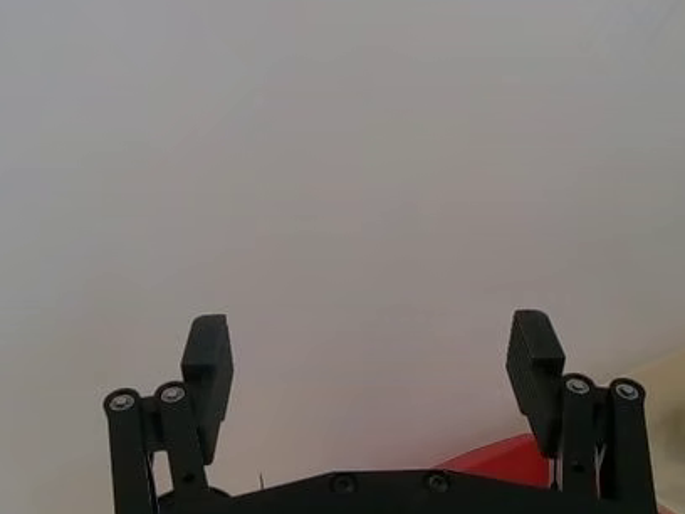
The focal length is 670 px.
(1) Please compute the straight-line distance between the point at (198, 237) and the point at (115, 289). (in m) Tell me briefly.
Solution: The straight-line distance between the point at (198, 237) and the point at (115, 289) is 0.059 meters.
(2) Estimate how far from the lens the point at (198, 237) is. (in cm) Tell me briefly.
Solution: The estimated depth of the point at (198, 237) from the camera is 41.7 centimeters.
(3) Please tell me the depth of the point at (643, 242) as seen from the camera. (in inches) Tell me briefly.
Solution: The distance between the lens and the point at (643, 242) is 22.9 inches.
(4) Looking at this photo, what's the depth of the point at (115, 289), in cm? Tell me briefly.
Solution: From where the picture was taken, the point at (115, 289) is about 40.3 centimeters away.
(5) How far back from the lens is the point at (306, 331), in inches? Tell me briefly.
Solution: The range from the camera to the point at (306, 331) is 18.2 inches.
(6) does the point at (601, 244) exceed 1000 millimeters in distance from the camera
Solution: No
